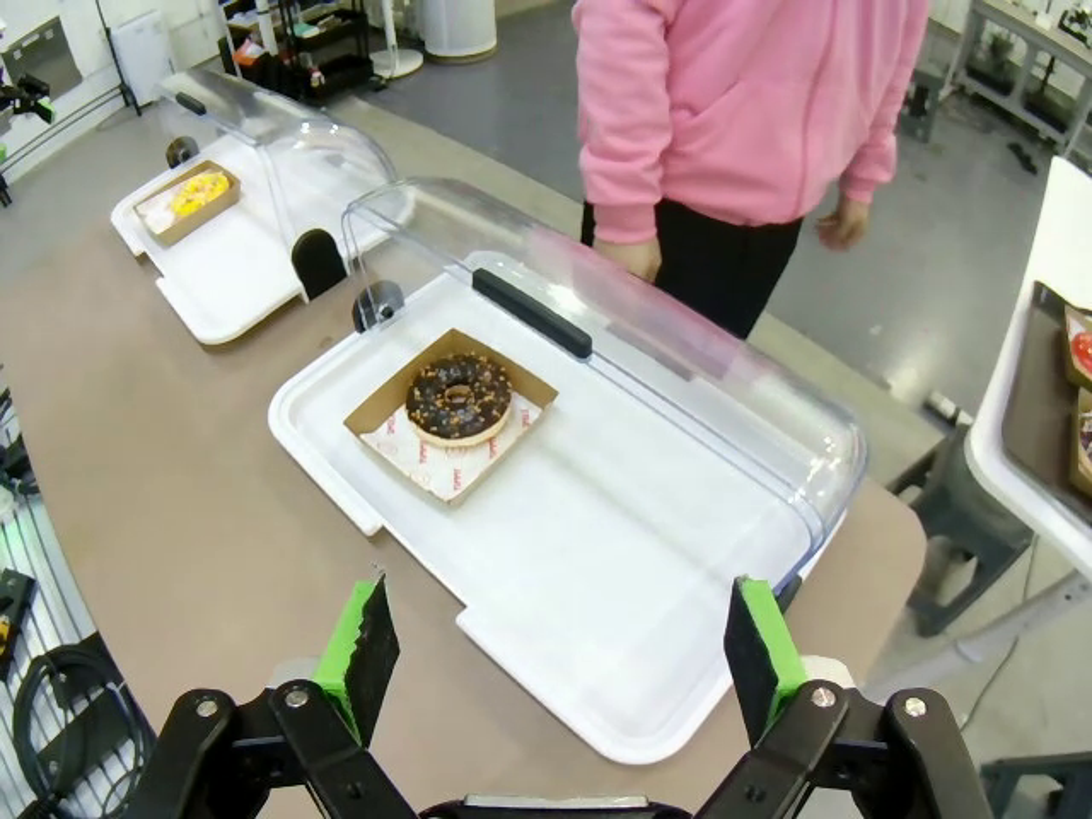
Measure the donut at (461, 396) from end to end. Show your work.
Real size ≈ 9.2 cm
Opposite edges: (406, 400), (511, 400)
Apparent size = 511 − 406 = 105 px
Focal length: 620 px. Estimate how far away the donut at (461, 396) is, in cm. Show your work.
Distance = focal length × real size ÷ apparent size = 620 × 9.2 ÷ 105 = 54.3 cm
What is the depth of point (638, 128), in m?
0.533
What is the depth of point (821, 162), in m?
0.582
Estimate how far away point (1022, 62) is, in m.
3.201
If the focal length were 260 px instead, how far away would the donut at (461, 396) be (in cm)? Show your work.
Distance = focal length × real size ÷ apparent size = 260 × 9.2 ÷ 105 = 22.8 cm
